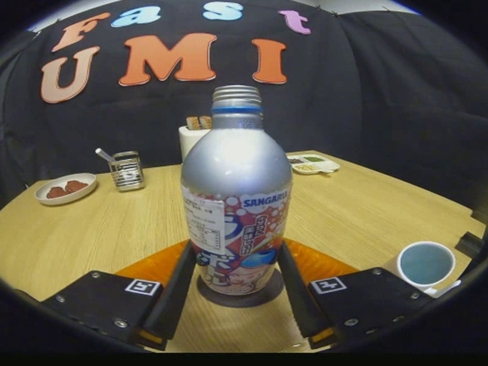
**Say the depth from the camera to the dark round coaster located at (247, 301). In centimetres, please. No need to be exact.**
It's roughly 15 centimetres from the lens.

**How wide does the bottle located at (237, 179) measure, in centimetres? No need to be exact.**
I'd put it at 6 centimetres.

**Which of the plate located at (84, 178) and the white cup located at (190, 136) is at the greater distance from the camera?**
It's the plate.

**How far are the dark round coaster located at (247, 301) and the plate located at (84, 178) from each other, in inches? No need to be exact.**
Roughly 23 inches in a straight line.

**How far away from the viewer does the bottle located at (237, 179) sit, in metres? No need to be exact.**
The bottle located at (237, 179) sits about 0.09 metres away.

